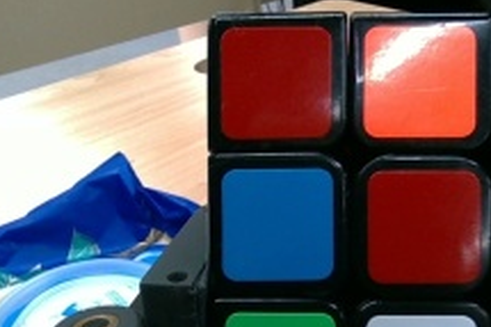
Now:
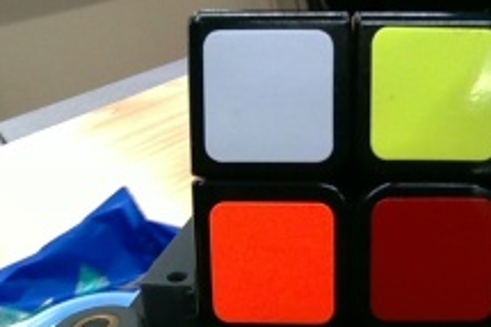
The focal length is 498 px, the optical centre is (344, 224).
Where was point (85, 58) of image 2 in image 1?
[57, 24]
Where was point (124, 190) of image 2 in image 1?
[120, 156]
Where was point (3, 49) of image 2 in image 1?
out of view
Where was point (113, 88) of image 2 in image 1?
[85, 57]
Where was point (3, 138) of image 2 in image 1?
out of view
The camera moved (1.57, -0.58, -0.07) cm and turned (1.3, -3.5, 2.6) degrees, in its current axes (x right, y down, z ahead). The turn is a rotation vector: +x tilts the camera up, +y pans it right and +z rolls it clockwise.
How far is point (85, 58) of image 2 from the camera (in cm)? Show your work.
In image 1: (57, 24)
Lens distortion: small
Without the rotation = (57, 24) rotated by (-1.3, 3.5, -2.6) degrees = (90, 55)
Shift in x = 90 - 85 = 5 px, too small to triangulate
Depth ≈ 146.7 cm
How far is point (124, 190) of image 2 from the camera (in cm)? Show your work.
In image 1: (120, 156)
Lens distortion: small
Without the rotation = (120, 156) rotated by (-1.3, 3.5, -2.6) degrees = (154, 178)
Shift in x = 154 - 124 = 30 px
Pixels from centre = 154 - 344 = -190 px
Depth = (focal length × move right - pixels from centre × move ahead) / shift = (498 × 1.57 - (-190) × (-0.07)) / 30 = (781.86 - 13.3) / 30 = 768.56 / 30 = 25.6 cm
